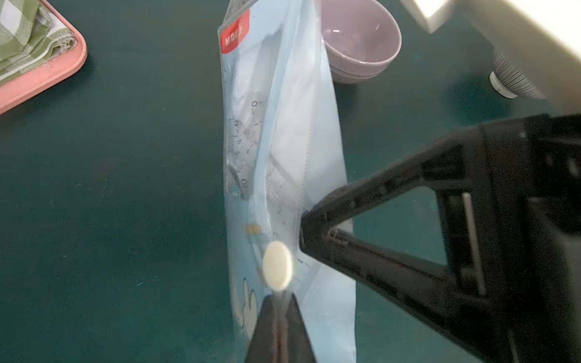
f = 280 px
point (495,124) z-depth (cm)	8.2
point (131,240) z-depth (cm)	22.8
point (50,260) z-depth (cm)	20.8
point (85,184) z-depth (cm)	23.2
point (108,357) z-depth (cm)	20.0
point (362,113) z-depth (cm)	34.6
